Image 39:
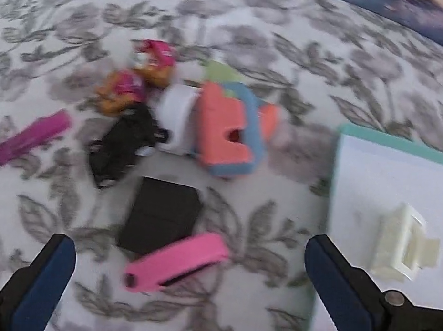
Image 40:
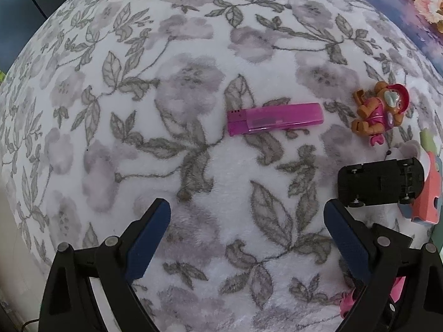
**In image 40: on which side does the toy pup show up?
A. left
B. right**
B

